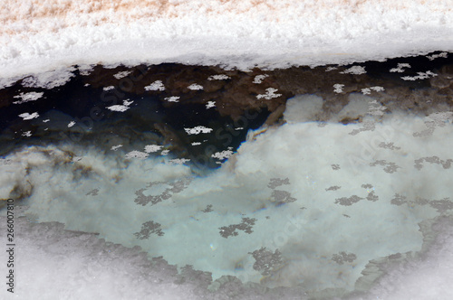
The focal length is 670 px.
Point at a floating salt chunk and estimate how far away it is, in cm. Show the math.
Location: (419, 76)
Edge pixels: (402, 79), (437, 74)
Apparent size = sqrt((437 - 402)^2 + (79 - 74)^2) = 35 px
Actual size: about 7.5 cm
Distance from the camera = focal length * actual size / apparent size = 670 * 7.5 / 35 = 143.6 cm
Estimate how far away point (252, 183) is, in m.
1.204
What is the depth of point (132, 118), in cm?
135.7
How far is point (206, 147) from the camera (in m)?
1.274
